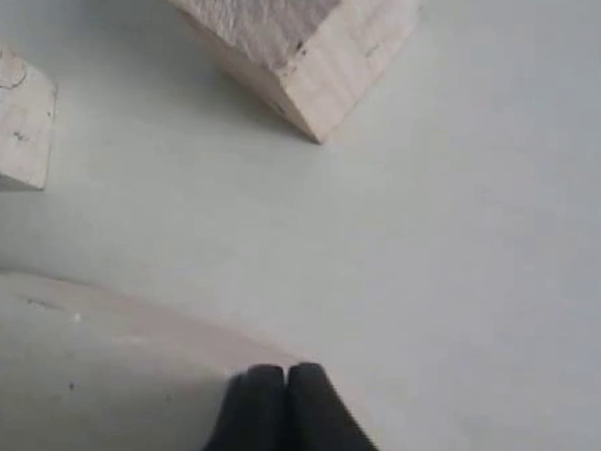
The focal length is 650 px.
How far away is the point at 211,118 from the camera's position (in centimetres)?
21.7

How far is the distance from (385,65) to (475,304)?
0.253ft

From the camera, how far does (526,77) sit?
0.637 ft

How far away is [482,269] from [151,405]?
0.105 metres

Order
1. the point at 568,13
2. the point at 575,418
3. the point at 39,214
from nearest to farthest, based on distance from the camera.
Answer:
1. the point at 575,418
2. the point at 568,13
3. the point at 39,214

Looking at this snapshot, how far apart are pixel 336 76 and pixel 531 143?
0.194 ft

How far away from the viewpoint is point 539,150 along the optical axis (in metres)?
0.189

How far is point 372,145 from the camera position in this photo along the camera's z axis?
201 mm

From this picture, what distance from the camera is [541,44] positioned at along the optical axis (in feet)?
0.640

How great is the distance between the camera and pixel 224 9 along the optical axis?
6.60 inches

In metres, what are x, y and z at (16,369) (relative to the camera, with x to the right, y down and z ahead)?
(-0.055, 0.028, 0.124)

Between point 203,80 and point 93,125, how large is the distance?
0.043m

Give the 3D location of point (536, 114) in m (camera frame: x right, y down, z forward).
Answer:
(0.067, -0.032, 0.191)

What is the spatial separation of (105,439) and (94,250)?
4.24 inches

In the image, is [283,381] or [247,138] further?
[247,138]

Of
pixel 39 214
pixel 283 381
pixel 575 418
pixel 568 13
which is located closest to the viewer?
pixel 283 381

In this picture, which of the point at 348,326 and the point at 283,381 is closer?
the point at 283,381

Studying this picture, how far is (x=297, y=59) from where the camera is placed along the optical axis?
0.527 ft

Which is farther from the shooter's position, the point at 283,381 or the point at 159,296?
the point at 159,296

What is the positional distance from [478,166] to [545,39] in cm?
4.2

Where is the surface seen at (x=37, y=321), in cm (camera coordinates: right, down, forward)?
(-5.1, 1.9, 12.5)

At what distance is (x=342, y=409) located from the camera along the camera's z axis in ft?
0.322

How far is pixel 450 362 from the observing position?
0.598 feet
